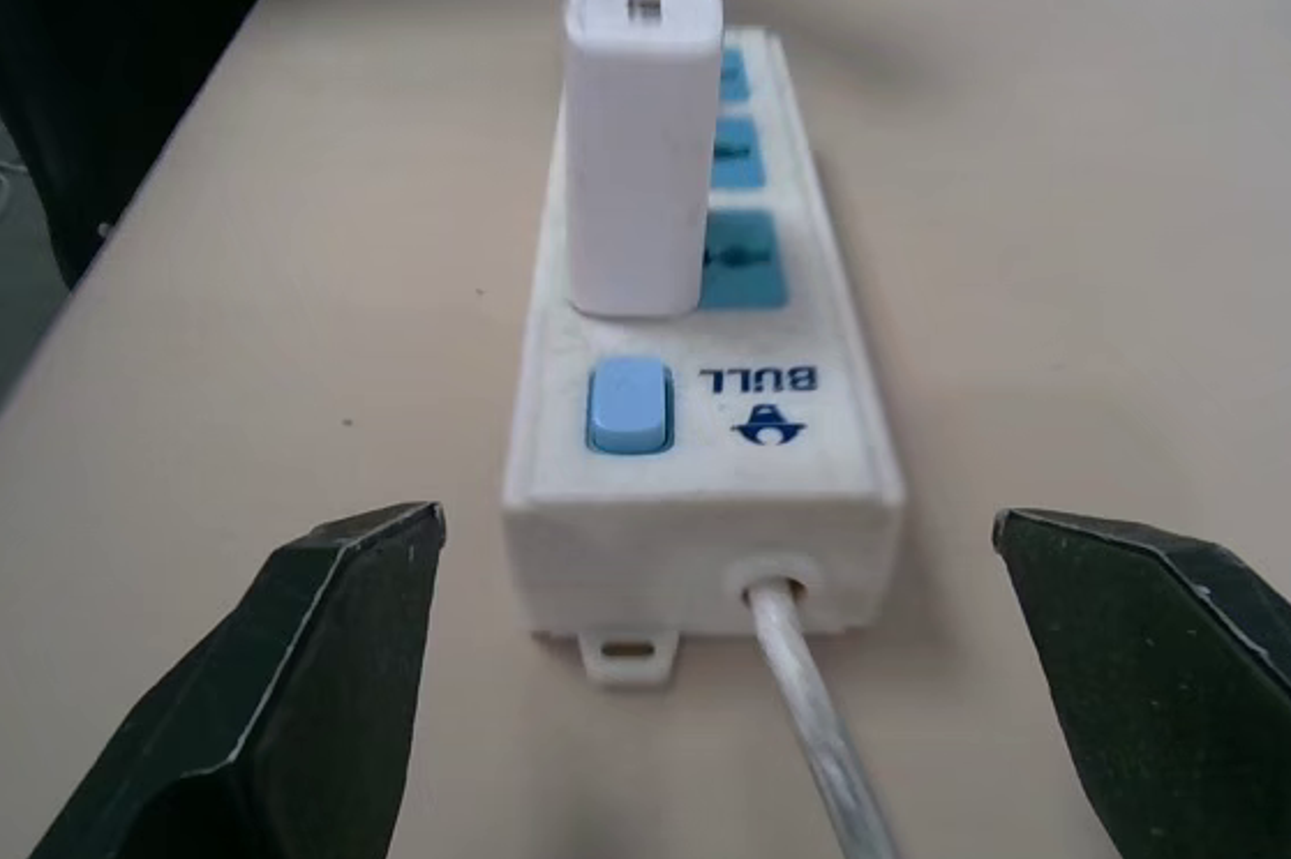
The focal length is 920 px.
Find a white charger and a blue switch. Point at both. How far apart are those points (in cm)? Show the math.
White charger: at (643, 12), depth ≈ 12.9 cm
Blue switch: at (627, 389), depth ≈ 13.5 cm
Gap in the image plane ≈ 5.3 cm
Depth gap = 13.5 - 12.9 = 0.6 cm
Distance = √(gap in the image plane² + depth gap²) = √(5.3² + 0.6²) = 5.3 cm
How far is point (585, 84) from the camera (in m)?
0.13
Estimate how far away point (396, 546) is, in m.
0.09
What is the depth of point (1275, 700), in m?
0.06
